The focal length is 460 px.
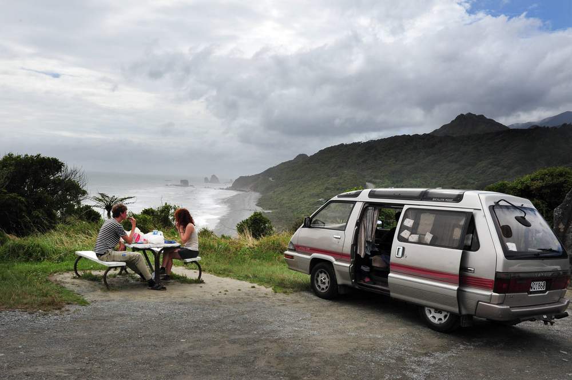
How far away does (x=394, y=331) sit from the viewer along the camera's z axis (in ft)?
22.2

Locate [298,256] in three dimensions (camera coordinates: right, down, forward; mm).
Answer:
(243, 1324, 9141)

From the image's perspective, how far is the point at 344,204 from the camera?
8.62 metres

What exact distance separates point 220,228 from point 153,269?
49.2 meters

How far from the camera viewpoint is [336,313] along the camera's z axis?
7.74m

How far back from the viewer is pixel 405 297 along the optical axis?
7074mm

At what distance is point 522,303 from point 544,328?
1.73m

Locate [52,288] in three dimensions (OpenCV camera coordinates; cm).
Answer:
(-409, 174, 811)

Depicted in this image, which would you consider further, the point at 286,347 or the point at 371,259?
the point at 371,259

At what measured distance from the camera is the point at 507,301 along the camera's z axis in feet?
19.5

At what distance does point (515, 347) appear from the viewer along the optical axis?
6.26 m

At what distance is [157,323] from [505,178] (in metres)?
71.1

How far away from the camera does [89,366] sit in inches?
193

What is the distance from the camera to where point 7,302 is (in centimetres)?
709

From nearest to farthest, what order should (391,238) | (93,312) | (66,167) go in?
1. (93,312)
2. (391,238)
3. (66,167)

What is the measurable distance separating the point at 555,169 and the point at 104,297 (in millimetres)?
19006

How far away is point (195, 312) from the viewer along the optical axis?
739cm

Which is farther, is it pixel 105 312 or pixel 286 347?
pixel 105 312

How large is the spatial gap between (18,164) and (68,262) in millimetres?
22143

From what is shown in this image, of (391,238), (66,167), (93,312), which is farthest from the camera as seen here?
(66,167)

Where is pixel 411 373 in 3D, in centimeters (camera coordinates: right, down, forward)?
(139, 204, 513)

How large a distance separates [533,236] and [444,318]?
1697 mm

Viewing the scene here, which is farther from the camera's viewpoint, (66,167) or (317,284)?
(66,167)
